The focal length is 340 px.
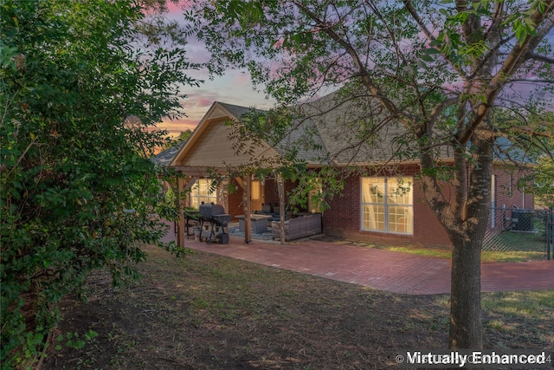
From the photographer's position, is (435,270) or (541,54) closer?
(541,54)

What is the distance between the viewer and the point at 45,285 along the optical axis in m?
2.77

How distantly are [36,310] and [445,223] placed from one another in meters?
4.45

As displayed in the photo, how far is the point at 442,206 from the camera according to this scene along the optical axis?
4430 millimetres

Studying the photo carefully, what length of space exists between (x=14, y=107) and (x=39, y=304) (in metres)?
1.46

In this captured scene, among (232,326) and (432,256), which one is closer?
(232,326)

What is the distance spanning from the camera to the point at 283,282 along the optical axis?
7.84 metres

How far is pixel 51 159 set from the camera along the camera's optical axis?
2.76 metres

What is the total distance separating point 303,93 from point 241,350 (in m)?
3.85

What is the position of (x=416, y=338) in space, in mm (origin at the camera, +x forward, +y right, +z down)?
(4965, 2030, 2225)

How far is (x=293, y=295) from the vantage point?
6734 millimetres

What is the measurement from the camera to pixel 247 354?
4312mm

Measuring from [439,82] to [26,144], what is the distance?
5173 mm

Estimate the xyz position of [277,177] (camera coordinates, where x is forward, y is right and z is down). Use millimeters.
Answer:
(4438, 6, -101)

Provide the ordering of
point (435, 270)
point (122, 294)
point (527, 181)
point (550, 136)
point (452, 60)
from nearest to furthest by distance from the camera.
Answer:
point (452, 60) < point (550, 136) < point (527, 181) < point (122, 294) < point (435, 270)

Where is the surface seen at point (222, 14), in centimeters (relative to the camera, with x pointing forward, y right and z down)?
(541, -87, -270)

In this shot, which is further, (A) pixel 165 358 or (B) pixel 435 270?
(B) pixel 435 270

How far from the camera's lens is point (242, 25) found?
481 centimetres

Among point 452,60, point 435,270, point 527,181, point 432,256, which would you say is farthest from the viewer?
point 432,256

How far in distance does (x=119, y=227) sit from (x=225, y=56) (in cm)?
376

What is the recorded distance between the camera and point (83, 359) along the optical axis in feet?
12.4

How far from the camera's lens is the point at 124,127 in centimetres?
332

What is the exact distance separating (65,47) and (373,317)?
5.70 metres
